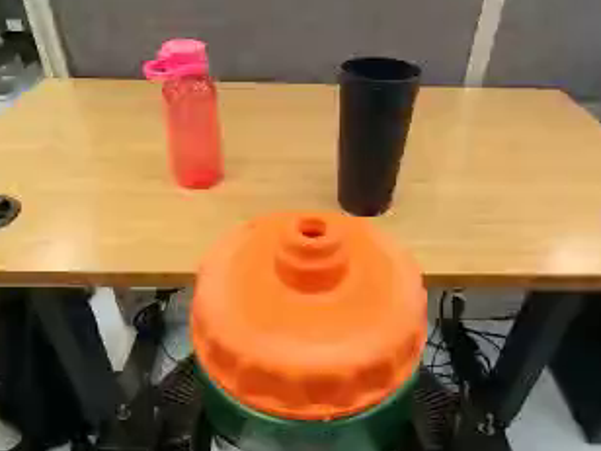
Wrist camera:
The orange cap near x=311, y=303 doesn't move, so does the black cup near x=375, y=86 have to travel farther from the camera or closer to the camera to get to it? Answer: Closer.
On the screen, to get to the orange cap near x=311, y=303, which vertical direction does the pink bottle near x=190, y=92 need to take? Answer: Down.
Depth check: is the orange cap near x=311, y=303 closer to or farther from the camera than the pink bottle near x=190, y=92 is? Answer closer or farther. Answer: Closer.
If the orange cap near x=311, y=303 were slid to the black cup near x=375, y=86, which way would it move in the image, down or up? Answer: Up.
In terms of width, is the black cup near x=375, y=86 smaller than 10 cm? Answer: Yep.
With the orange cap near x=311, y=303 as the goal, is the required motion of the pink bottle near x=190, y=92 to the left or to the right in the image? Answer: Right.
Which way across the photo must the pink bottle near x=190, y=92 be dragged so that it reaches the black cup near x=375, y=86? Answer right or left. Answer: Right.
